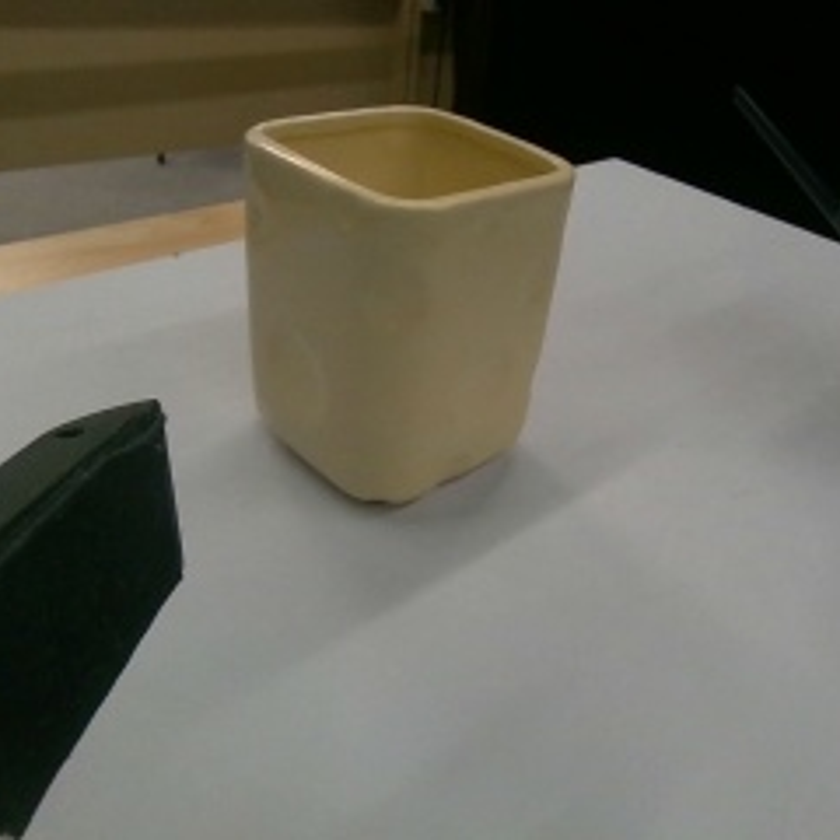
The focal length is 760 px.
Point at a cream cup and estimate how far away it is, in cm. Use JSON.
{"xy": [407, 295], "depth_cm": 21.1}
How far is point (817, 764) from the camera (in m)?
0.204
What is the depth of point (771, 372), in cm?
37.7
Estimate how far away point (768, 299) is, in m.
0.444
